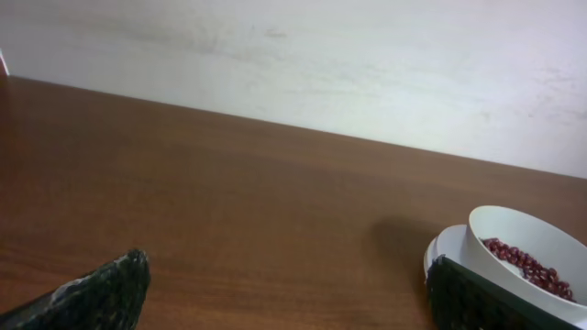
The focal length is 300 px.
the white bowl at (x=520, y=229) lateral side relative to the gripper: right
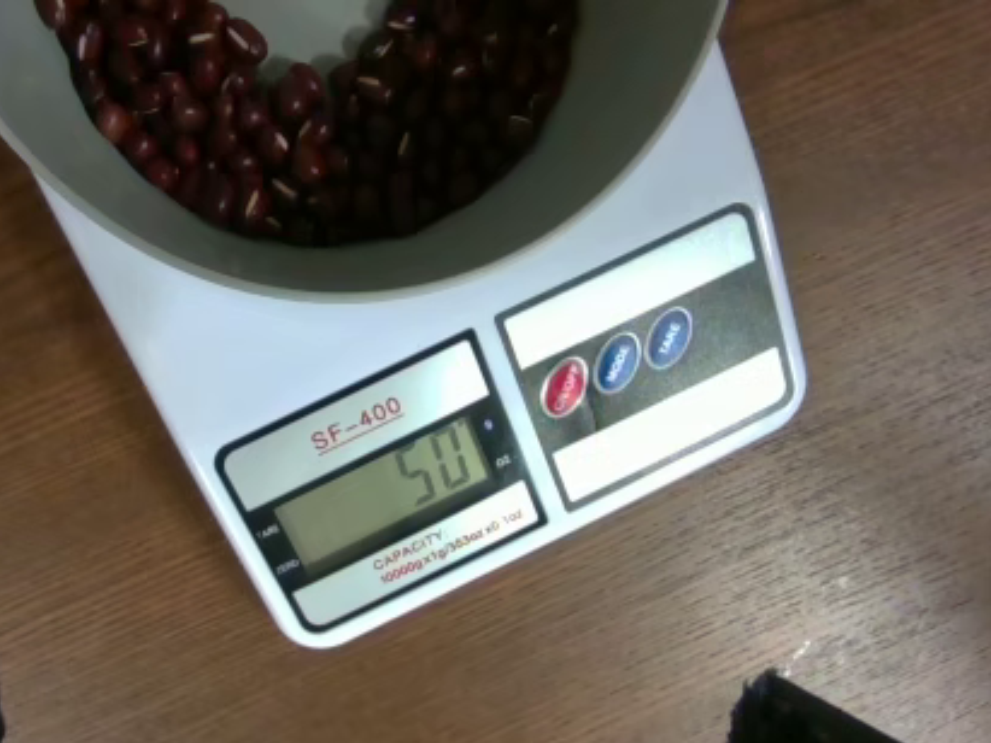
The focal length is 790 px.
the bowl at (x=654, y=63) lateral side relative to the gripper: right
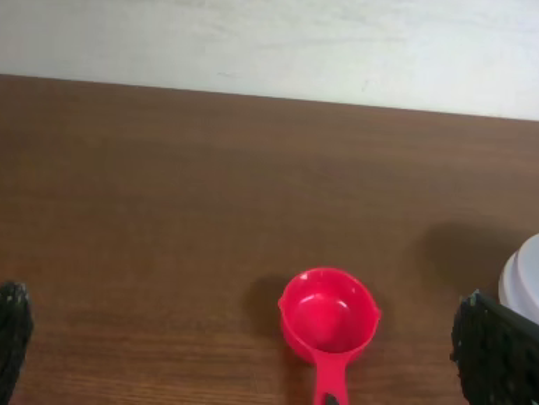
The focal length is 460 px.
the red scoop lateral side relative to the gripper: right
